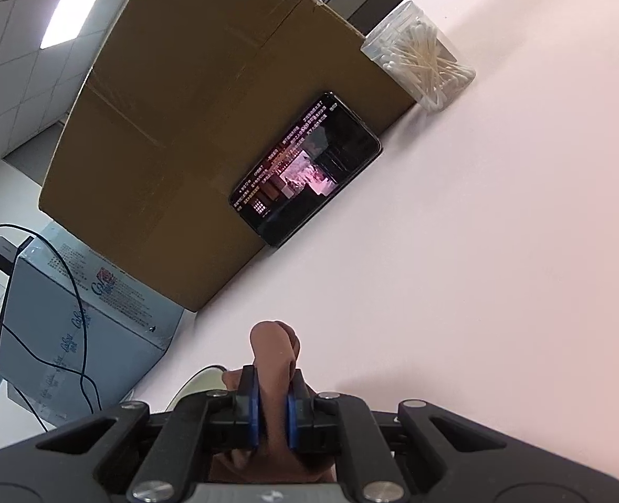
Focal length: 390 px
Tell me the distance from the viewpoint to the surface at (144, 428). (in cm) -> That's 7.6 cm.
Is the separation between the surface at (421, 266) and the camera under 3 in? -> no
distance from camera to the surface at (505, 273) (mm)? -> 154 mm from the camera.
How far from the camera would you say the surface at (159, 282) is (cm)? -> That's 52.5 cm.
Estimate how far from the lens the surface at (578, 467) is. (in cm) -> About 5.3 cm.
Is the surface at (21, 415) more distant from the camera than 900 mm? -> yes
